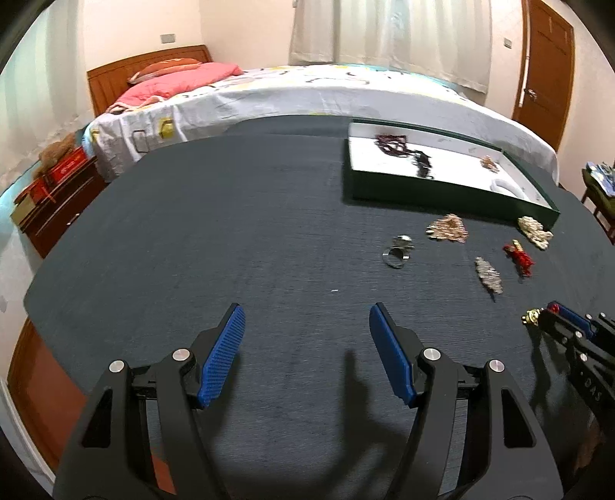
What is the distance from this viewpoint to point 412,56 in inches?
48.10

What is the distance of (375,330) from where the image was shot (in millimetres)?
106

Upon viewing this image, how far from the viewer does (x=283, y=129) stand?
1.484 feet

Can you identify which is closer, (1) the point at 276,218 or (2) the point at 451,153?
(1) the point at 276,218

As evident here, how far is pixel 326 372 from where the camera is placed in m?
0.129

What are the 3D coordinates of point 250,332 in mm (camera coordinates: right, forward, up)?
(-39, 149, -56)

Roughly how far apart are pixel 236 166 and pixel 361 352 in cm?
28.8

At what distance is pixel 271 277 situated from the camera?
0.181 meters

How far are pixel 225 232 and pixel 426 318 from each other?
0.624 feet

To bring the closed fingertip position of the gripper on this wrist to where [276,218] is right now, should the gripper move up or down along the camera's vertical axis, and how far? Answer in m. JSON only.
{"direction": "up", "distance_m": 0.065}

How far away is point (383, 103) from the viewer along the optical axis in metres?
0.513

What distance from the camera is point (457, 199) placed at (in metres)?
0.219

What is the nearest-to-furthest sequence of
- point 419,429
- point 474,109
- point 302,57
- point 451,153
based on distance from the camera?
point 419,429, point 451,153, point 474,109, point 302,57

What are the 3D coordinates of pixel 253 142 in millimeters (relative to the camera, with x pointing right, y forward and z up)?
(-95, 377, 184)

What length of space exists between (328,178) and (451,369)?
25.3 cm

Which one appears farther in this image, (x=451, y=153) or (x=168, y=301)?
(x=451, y=153)

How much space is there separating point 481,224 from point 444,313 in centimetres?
14.2

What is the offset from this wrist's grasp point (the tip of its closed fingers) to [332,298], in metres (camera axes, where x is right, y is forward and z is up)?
(0.018, 0.036, 0.000)

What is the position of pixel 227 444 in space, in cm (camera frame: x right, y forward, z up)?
(-4.6, 9.6, -11.2)

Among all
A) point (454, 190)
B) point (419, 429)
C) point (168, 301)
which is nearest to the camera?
point (419, 429)

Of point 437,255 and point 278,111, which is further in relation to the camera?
point 278,111

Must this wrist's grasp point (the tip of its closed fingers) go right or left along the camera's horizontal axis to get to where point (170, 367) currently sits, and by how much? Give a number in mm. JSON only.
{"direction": "left", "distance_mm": 46}

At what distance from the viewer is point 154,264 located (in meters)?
0.192

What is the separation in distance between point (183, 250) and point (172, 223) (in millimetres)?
53

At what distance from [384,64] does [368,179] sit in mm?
1818

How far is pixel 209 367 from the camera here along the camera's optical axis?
2.75 inches

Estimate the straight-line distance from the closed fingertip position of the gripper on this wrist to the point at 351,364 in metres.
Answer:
0.045
